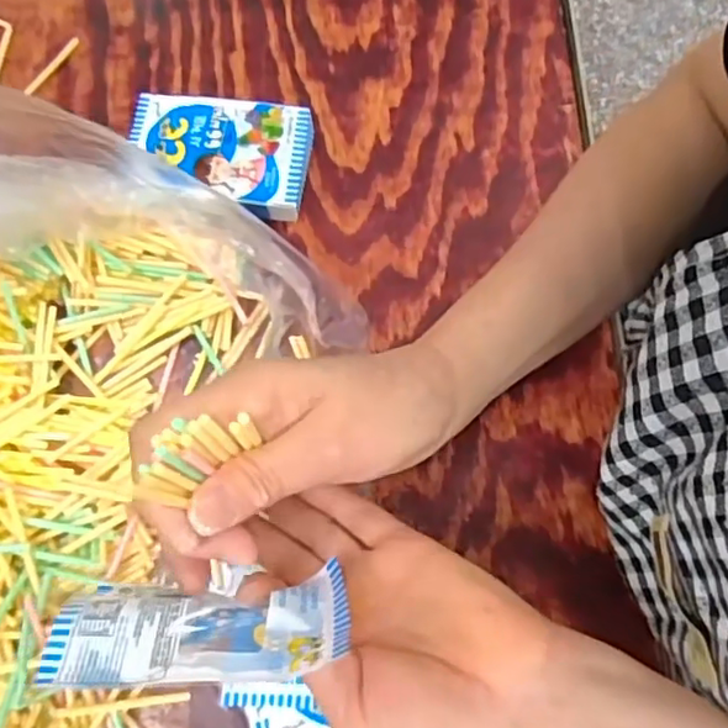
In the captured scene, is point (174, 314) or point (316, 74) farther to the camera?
point (316, 74)

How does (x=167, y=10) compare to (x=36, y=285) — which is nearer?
(x=36, y=285)

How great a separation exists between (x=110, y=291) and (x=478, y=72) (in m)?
0.277

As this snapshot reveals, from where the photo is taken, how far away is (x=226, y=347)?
0.425m

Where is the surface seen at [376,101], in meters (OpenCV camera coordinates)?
(0.008, -0.170, 0.477)

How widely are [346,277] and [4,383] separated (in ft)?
0.652

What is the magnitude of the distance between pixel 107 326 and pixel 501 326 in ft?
0.778

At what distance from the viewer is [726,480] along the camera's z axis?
227 mm

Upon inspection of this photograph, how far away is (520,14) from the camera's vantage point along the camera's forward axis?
50.1 centimetres

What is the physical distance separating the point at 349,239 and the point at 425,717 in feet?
0.933

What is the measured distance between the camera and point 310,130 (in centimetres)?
45.2

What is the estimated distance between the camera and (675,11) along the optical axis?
1.238m

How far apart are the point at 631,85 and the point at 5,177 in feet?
3.606

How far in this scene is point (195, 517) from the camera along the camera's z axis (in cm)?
25.6

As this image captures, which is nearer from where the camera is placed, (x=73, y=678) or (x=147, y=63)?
(x=73, y=678)

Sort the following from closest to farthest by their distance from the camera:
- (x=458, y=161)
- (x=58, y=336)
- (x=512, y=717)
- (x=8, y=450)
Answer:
(x=512, y=717) → (x=8, y=450) → (x=58, y=336) → (x=458, y=161)

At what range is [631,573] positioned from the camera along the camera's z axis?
1.105 feet

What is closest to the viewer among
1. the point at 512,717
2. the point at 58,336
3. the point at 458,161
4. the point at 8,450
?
the point at 512,717

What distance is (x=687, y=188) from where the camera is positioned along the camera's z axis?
34.1 cm

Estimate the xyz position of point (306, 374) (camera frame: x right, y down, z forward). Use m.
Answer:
(-0.021, 0.004, 0.264)

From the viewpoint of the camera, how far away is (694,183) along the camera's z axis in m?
0.339

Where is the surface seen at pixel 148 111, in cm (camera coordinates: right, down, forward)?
(-13.1, -15.4, 44.9)

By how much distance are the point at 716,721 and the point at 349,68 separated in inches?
16.30
